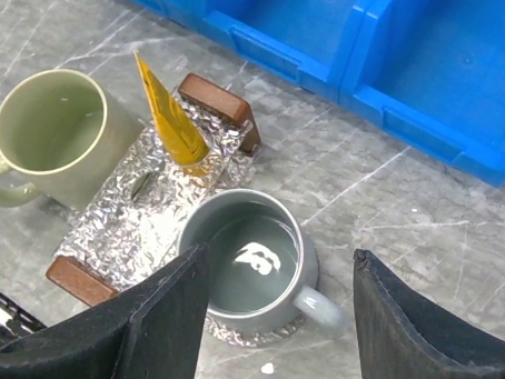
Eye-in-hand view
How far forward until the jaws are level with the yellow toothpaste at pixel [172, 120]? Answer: 164 mm
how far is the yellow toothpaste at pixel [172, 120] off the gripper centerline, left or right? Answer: left by 78 mm
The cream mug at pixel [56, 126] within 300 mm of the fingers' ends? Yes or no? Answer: no
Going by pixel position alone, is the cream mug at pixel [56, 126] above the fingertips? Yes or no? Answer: yes
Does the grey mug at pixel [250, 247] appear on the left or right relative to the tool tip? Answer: left
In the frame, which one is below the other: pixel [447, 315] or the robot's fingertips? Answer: pixel [447, 315]
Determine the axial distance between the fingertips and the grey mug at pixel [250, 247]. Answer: 155 mm
